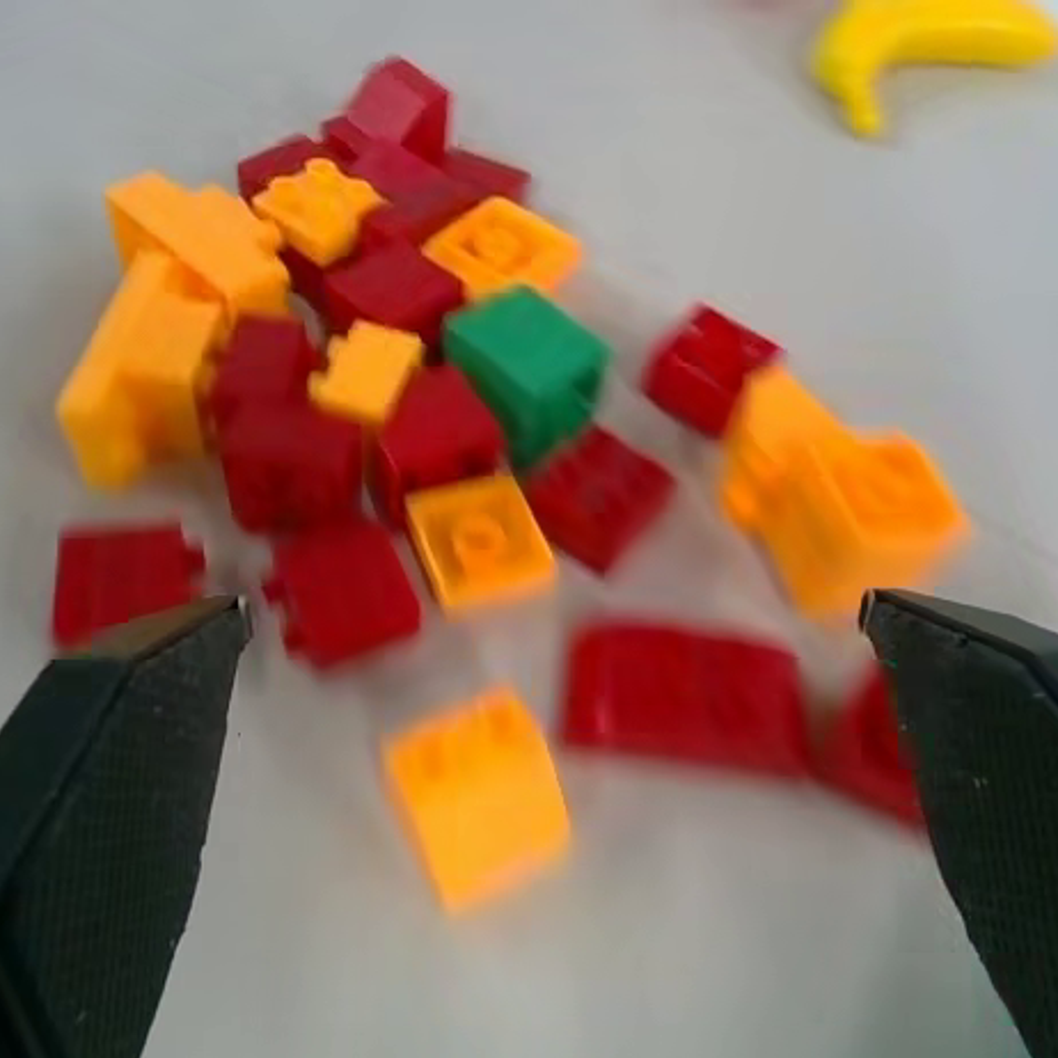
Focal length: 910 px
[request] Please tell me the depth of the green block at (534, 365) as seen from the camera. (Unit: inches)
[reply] 9.0 inches
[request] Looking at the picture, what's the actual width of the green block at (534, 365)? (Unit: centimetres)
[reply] 3.3 centimetres
